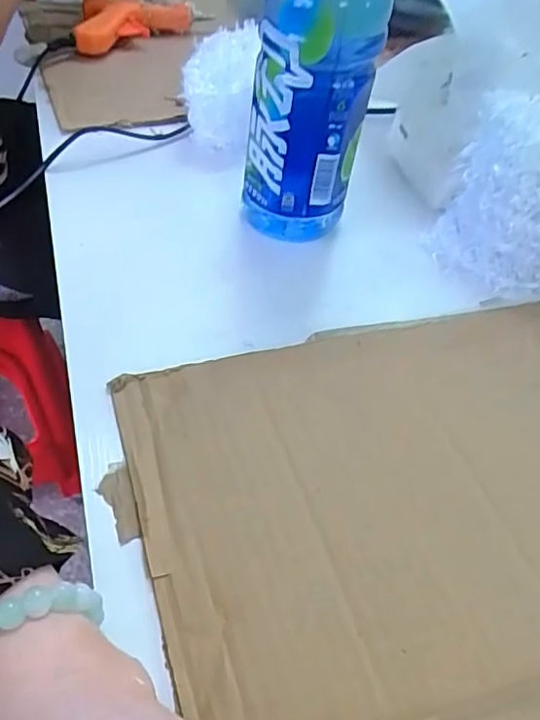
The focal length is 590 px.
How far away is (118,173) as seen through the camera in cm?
48.4

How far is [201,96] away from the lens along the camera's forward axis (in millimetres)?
475

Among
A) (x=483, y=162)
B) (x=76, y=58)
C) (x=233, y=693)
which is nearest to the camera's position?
(x=233, y=693)

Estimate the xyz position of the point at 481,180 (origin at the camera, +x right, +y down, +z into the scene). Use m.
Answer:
(0.132, -0.114, 0.399)

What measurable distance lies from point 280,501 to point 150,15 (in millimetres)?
604

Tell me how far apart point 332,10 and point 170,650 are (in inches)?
12.62

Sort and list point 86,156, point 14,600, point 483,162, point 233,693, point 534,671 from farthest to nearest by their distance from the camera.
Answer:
point 86,156
point 483,162
point 534,671
point 233,693
point 14,600

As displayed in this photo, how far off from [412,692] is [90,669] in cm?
12.3

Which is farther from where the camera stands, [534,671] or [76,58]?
[76,58]

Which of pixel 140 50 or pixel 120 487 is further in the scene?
pixel 140 50

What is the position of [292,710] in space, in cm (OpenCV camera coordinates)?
(0.8, 13.0, 21.4)

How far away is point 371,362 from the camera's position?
1.105 ft

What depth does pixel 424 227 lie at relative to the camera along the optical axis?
44.6 cm

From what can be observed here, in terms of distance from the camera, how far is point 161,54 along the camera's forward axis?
669 mm

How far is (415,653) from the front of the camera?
23.4 centimetres

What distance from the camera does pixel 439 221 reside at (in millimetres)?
447

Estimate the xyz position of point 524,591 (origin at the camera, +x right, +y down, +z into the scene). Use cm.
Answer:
(10.9, 10.0, 26.3)

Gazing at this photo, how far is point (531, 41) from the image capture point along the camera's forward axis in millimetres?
440

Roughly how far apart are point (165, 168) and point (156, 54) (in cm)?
25.1

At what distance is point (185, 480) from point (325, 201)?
8.75 inches

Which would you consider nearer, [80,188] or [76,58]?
[80,188]

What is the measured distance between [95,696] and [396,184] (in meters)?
0.425

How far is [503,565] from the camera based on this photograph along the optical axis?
0.883 ft
